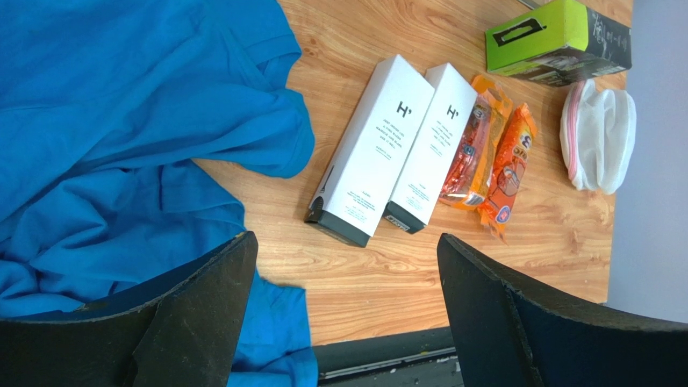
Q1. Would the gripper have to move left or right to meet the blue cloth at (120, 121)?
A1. left

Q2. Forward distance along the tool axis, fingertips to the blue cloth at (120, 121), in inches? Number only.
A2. 3.3

